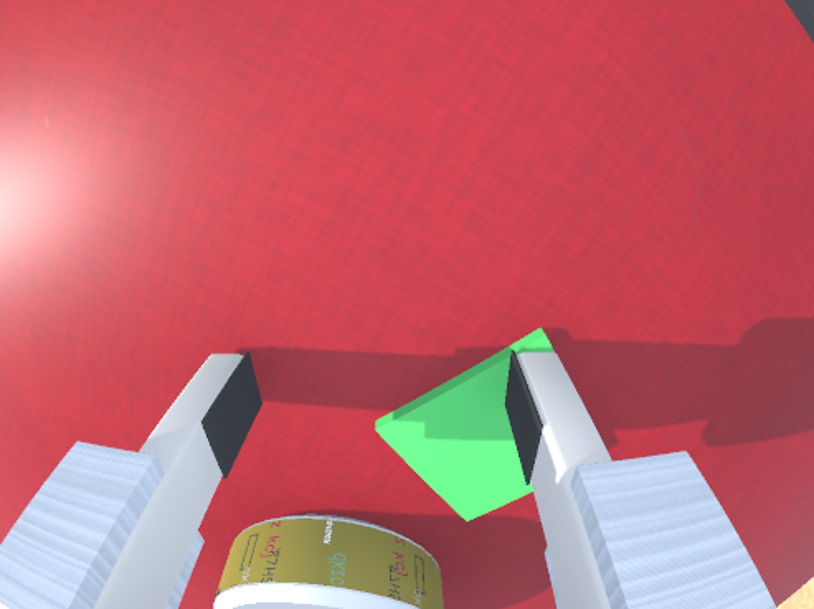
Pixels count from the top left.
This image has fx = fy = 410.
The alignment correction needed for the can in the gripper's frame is 0.6 inches left and 2.2 inches down.
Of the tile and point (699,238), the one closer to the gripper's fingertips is the tile.
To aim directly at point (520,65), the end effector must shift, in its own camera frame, up.
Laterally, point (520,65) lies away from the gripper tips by 1.2 inches right.
